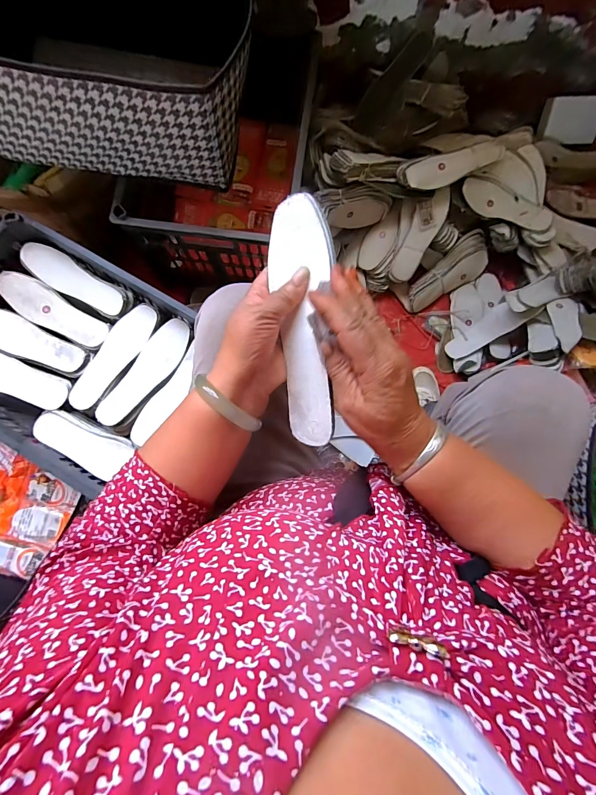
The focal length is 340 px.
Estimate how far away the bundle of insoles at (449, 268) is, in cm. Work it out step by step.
Edge pixels: (409, 312), (485, 239)
Physical size: about 26.8 cm
Size in the image = sqrt((485 - 409)^2 + (312 - 239)^2) = 105 px
Distance = focal length * physical size / size in the image = 340 * 26.8 / 105 = 86.8 cm
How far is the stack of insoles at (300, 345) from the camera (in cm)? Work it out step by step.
Edge pixels: (301, 192), (301, 443)
Physical size: about 22.3 cm
Size in the image = 443 - 192 = 251 px
Distance = focal length * physical size / size in the image = 340 * 22.3 / 251 = 30.2 cm
